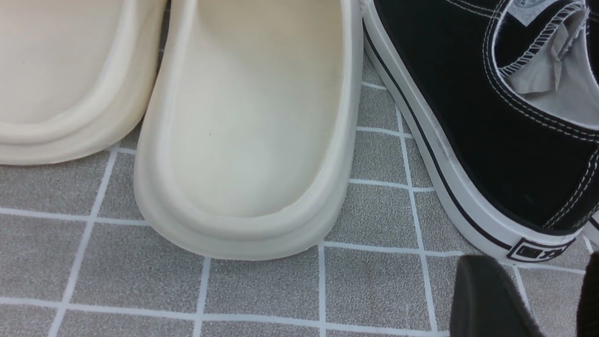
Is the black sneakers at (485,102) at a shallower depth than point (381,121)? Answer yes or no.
yes
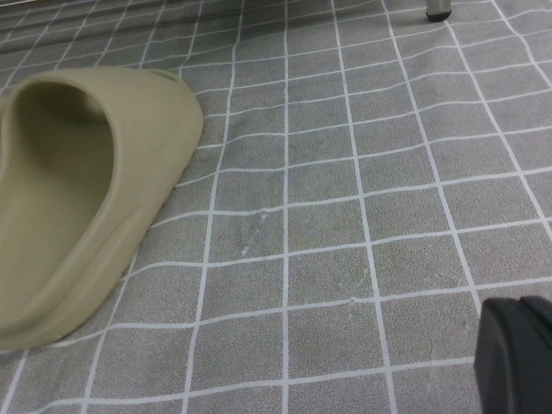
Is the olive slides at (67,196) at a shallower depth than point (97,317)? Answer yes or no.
no
